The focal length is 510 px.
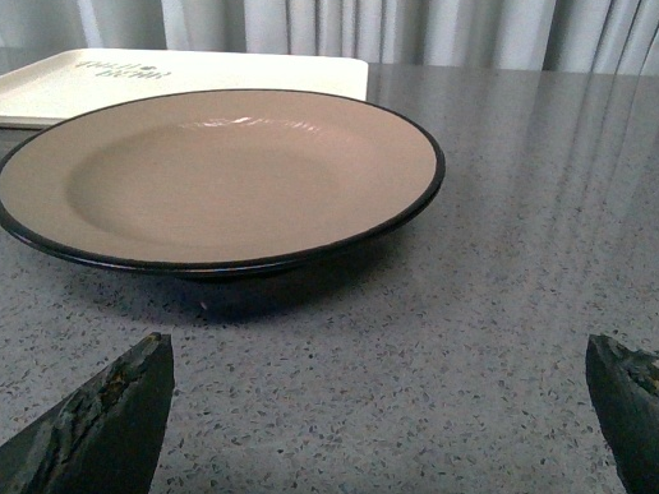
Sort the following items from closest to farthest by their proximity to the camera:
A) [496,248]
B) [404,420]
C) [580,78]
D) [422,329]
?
[404,420], [422,329], [496,248], [580,78]

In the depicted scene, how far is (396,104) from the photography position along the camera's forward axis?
518 millimetres

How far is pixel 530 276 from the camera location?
10.15 inches

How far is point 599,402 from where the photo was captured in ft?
0.318

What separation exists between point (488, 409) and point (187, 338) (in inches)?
4.81

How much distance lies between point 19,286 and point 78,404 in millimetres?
199

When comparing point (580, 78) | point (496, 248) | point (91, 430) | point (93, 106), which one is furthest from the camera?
point (580, 78)

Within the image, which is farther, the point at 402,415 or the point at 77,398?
the point at 402,415

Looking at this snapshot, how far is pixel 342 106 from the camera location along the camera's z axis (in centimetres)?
33.3

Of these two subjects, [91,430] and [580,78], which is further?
[580,78]

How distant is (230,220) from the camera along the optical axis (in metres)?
0.262

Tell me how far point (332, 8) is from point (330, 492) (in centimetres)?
62.5

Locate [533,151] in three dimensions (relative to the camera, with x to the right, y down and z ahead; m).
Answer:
(0.167, -0.078, 0.413)

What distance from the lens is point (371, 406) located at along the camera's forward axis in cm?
18.5

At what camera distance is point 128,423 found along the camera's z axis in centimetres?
8.1

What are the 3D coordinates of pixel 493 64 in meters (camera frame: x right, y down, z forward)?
(0.229, -0.255, 0.701)

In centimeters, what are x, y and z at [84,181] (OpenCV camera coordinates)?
(-12.8, -3.4, 26.4)

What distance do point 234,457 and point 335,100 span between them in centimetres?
24.2

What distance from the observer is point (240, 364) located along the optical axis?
201mm

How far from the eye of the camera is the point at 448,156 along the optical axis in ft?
1.305

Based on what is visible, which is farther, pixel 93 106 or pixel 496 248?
pixel 93 106

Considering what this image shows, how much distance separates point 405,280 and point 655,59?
1.998 ft

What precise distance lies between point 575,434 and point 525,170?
24.2 centimetres
